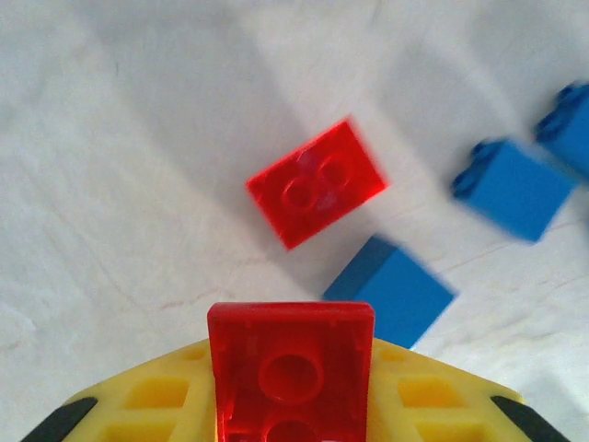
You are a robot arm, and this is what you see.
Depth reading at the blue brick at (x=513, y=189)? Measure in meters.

0.153 m

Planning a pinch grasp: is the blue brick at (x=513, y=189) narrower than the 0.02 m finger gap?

no

